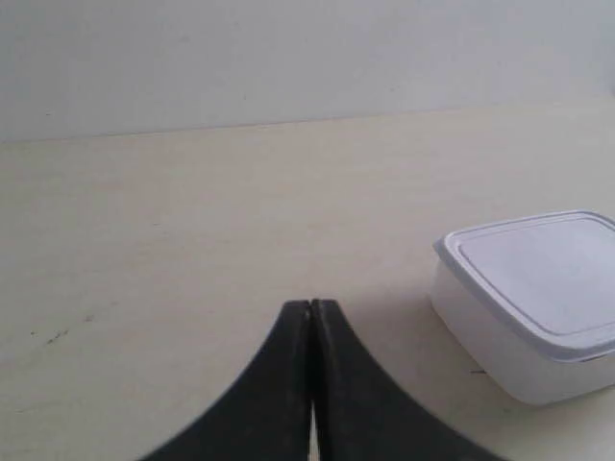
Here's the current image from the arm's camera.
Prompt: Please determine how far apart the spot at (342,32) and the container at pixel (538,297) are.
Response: about 48.3 cm

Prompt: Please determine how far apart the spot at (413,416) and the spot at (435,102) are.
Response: about 80.1 cm

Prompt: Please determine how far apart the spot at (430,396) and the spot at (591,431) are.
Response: about 10.4 cm

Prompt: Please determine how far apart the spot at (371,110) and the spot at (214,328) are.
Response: about 51.6 cm

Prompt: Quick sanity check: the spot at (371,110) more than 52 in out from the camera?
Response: no

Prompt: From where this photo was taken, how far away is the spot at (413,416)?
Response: about 6.9 cm

